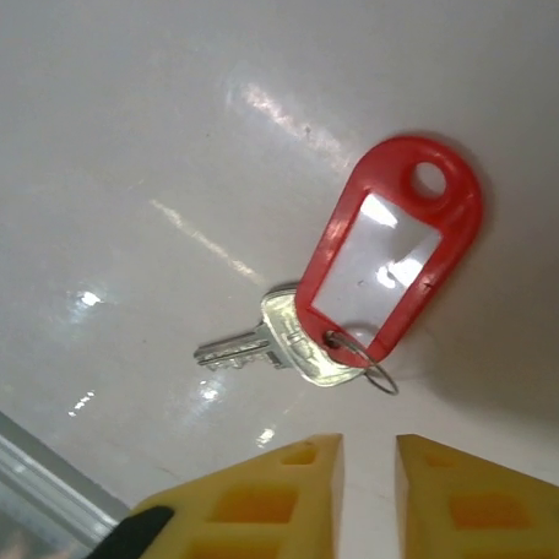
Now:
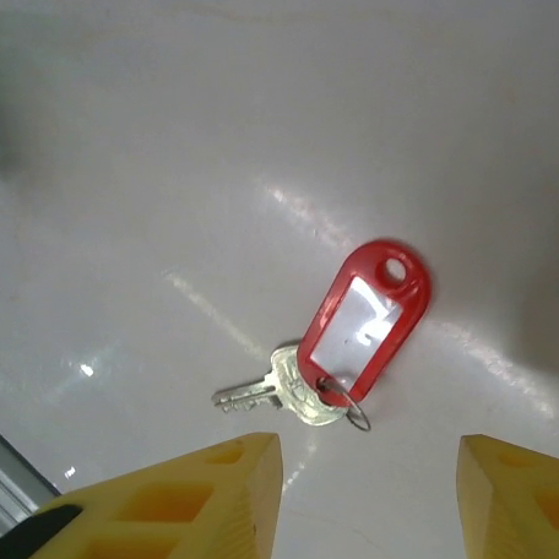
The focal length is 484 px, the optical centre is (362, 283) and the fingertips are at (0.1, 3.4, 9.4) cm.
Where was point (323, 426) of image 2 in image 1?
[334, 387]
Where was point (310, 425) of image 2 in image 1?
[319, 387]
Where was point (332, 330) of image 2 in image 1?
[341, 268]
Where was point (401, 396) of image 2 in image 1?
[436, 352]
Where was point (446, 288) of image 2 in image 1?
[507, 204]
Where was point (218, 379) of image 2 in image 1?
[200, 332]
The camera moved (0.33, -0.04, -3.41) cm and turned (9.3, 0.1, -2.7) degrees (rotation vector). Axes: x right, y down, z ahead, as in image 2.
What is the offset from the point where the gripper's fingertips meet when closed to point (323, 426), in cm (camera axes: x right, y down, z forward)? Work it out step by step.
In image 1: (334, 387)
Lens distortion: small
Corrected for the turn = (334, 387) rotated by (-9.3, -0.1, 2.7) degrees = (325, 471)
Parallax in y = 471 - 426 = 45 px
Pixels from centre = 471 - 283 = 188 px
Depth = (focal length * move down - pixels from centre * move ahead) / parallax = (484 * (-0.04) - 188 * (-3.41)) / 45 = (-19.36 - (-641.08)) / 45 = 621.72 / 45 = 13.8 cm
Right of the camera = (x - centre x) * depth / focal length = (323 - 362) * 13.8 / 484 = -1.1 cm
Down from the camera = (y - centre y) * depth / focal length = (426 - 283) * 13.8 / 484 = 4.1 cm
Offset = (right, down, depth) - fingertips = (-1.1, 4.1, 13.8) - (0.1, 3.4, 9.4) = (-1.2, 0.7, 4.4) cm
Is that point where the fingertips would close? no
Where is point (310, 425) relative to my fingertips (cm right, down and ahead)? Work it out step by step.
In image 1: (319, 387)
Lens distortion: small
Corrected for the turn = (319, 387) rotated by (-9.3, -0.1, 2.7) degrees = (309, 471)
Parallax in y = 471 - 425 = 46 px
Pixels from centre = 471 - 283 = 188 px
Depth = (focal length * move down - pixels from centre * move ahead) / parallax = (484 * (-0.04) - 188 * (-3.41)) / 46 = (-19.36 - (-641.08)) / 46 = 621.72 / 46 = 13.5 cm
Right of the camera = (x - centre x) * depth / focal length = (310 - 362) * 13.5 / 484 = -1.5 cm
Down from the camera = (y - centre y) * depth / focal length = (425 - 283) * 13.5 / 484 = 4.0 cm
Offset = (right, down, depth) - fingertips = (-1.5, 4.0, 13.5) - (0.1, 3.4, 9.4) = (-1.6, 0.6, 4.1) cm
Is that point where the fingertips would close? no
